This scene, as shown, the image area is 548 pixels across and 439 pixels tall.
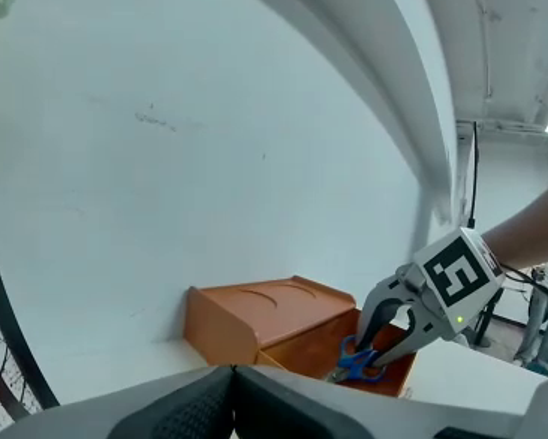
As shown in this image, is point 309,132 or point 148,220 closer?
point 148,220

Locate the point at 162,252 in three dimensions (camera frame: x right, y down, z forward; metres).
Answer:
(-0.145, 0.041, 0.269)

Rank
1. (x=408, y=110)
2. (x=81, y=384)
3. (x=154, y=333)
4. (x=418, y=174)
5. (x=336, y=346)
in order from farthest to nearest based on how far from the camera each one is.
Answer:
(x=418, y=174)
(x=408, y=110)
(x=336, y=346)
(x=154, y=333)
(x=81, y=384)

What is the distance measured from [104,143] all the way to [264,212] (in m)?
0.269

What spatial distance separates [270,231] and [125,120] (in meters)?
0.291

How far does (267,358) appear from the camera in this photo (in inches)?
7.84

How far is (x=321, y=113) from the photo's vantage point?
1.685ft

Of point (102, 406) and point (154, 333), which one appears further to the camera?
point (154, 333)

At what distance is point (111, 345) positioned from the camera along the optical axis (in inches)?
8.50

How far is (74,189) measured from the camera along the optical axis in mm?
186

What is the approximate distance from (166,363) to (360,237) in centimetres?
68.2

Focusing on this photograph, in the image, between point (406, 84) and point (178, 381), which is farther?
point (406, 84)

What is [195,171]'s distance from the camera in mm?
297

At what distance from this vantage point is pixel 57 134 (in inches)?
6.64

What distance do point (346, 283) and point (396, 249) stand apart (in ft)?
2.022

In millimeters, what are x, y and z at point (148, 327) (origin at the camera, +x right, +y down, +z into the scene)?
(-170, 147, 257)

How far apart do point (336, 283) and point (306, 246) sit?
9.03 inches

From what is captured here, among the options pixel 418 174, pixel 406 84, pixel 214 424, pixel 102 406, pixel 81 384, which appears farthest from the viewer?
pixel 418 174

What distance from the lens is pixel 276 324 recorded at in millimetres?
259

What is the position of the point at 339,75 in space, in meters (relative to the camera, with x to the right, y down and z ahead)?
(0.180, -0.382, 0.570)

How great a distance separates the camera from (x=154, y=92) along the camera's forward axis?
0.804 ft

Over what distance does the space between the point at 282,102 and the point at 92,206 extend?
36.2 centimetres

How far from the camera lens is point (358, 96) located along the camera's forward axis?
66.2cm
